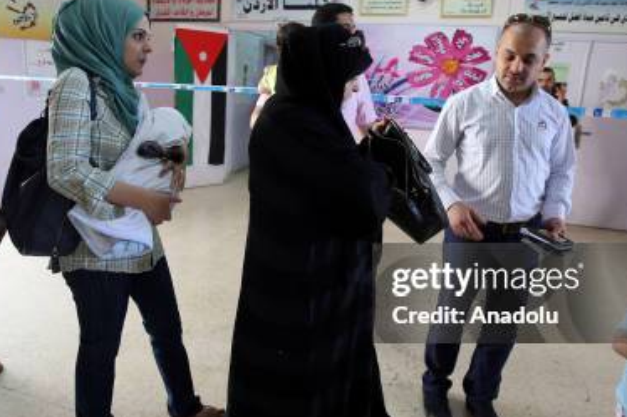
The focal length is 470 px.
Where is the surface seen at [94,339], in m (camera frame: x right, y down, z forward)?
(-0.61, 0.36, 1.30)

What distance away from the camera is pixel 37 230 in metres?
1.12

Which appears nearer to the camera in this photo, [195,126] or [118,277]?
[118,277]

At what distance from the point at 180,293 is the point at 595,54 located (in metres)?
4.29

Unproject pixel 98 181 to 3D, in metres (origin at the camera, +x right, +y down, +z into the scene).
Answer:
(-0.51, -0.06, 1.09)

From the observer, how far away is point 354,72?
3.79 feet

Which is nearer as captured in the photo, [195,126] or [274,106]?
[274,106]

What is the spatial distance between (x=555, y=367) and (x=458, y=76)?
129 inches

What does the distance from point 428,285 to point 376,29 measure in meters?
3.75

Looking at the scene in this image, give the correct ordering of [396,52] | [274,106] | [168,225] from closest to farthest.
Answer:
[274,106] < [168,225] < [396,52]

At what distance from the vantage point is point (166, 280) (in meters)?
1.47

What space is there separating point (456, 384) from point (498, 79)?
1.29 metres

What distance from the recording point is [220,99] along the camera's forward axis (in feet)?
17.0

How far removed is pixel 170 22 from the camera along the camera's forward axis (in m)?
5.39

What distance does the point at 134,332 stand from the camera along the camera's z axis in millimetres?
2236

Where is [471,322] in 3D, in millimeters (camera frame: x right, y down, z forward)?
(643, 462, 2028)

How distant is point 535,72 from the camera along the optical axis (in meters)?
1.54

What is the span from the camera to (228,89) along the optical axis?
399cm

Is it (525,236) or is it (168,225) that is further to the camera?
(168,225)

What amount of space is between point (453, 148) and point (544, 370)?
1.18 m

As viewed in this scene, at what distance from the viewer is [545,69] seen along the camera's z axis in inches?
168

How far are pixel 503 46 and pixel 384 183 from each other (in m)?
0.77

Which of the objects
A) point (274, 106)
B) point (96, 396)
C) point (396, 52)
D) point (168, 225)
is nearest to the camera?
point (274, 106)
